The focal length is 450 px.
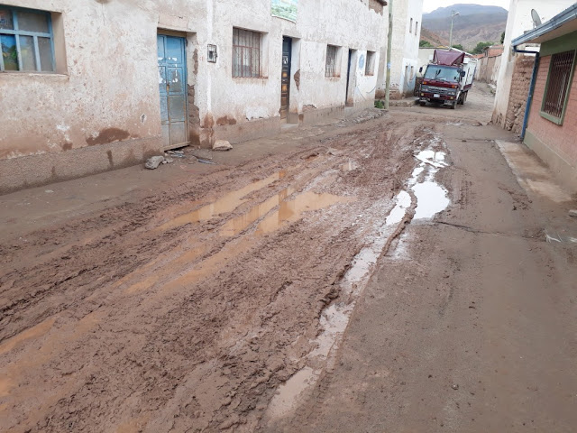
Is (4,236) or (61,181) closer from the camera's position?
(4,236)

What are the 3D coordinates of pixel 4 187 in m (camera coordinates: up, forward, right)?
(0.40, 6.20, -3.90)

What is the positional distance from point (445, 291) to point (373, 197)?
3154 mm

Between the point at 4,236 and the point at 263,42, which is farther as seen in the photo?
the point at 263,42

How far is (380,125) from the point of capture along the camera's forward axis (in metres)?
16.6

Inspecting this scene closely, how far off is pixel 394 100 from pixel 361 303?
27.1 m

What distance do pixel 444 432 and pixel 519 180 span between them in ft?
24.4

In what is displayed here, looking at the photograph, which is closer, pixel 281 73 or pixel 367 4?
pixel 281 73

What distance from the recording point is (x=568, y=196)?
7.86m

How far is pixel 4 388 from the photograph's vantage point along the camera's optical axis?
2.84 meters

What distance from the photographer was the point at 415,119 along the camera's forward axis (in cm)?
1975

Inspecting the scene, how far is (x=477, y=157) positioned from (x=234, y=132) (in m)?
6.02

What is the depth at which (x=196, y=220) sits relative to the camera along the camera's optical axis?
586 cm

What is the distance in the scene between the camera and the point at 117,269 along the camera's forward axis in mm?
4418

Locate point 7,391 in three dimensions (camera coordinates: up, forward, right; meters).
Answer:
(-1.09, 2.81, -1.75)

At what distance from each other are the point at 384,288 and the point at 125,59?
597cm

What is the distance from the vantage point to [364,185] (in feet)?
26.3

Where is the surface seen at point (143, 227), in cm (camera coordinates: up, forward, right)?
(-14, 549, -176)

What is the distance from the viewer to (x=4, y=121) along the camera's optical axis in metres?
6.03

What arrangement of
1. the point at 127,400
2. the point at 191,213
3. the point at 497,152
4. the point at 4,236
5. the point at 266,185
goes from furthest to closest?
1. the point at 497,152
2. the point at 266,185
3. the point at 191,213
4. the point at 4,236
5. the point at 127,400

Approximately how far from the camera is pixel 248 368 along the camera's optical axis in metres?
3.14

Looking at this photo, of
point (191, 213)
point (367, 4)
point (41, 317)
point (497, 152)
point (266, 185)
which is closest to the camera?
point (41, 317)

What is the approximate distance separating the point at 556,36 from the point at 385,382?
38.4 ft
